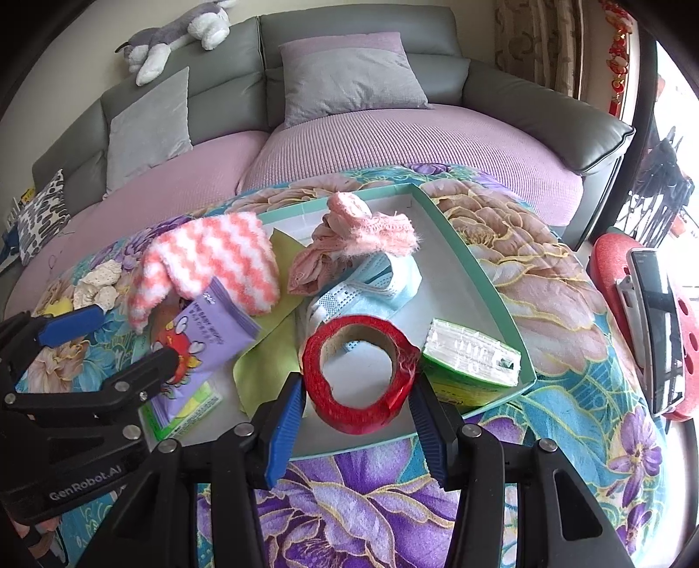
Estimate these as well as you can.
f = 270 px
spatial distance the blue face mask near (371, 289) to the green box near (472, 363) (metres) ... 0.074
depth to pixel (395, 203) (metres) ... 0.273
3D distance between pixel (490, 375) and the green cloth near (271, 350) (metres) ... 0.140
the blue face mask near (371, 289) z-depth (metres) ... 0.157
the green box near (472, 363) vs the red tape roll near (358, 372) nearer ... green box
